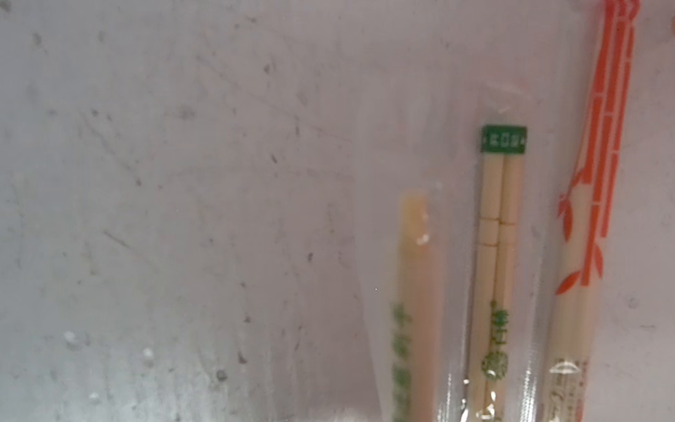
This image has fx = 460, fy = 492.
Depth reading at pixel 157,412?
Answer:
117 mm
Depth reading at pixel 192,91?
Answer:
108 mm
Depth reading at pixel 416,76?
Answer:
109 mm
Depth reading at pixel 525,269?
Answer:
114 mm
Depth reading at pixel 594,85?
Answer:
109 mm
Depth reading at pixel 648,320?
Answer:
119 mm
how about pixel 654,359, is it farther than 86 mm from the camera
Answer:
Yes
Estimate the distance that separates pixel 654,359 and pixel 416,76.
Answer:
103 mm
